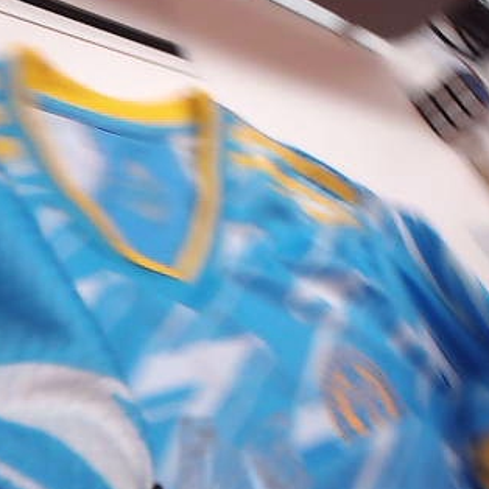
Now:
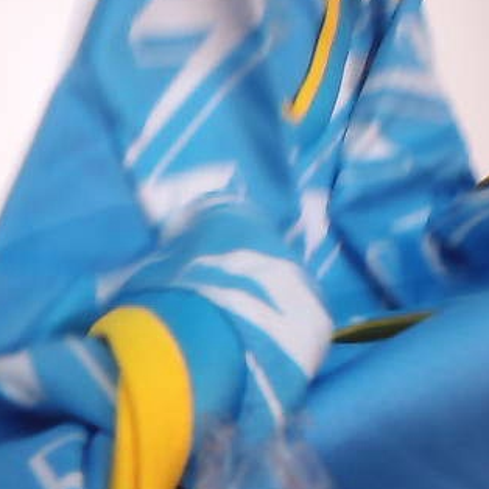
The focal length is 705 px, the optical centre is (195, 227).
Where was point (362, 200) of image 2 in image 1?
out of view
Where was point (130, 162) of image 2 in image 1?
out of view
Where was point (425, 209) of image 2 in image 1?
out of view
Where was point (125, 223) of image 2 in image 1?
out of view
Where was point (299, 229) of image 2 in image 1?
out of view
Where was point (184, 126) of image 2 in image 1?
out of view
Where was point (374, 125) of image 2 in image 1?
out of view
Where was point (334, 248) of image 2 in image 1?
out of view
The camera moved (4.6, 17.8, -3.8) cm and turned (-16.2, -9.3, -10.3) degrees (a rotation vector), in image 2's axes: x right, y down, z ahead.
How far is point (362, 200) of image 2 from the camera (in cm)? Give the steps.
Same point in image 1: out of view, so can't triangulate
Estimated depth: about 33.6 cm
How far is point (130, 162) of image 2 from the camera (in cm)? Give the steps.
Same point in image 1: out of view, so can't triangulate
Estimated depth: about 25.8 cm
